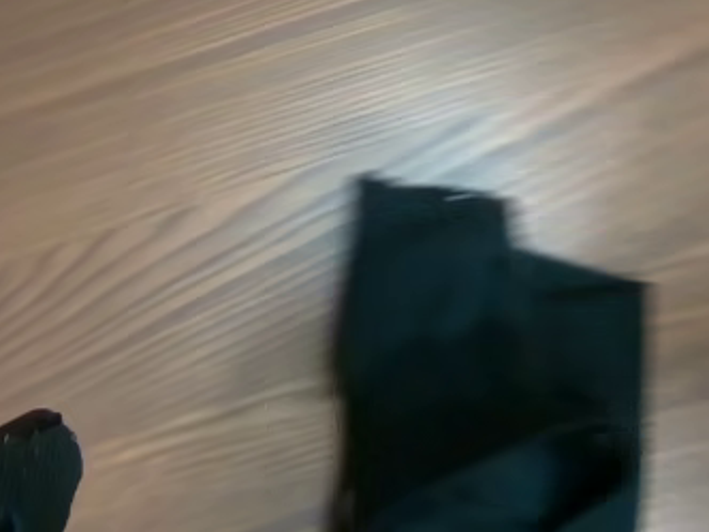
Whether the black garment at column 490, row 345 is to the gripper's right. yep
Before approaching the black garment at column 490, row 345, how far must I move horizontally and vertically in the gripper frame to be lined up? right: 5.1 centimeters and down: 18.0 centimeters
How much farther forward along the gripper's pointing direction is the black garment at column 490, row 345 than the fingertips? roughly 25.8 centimeters
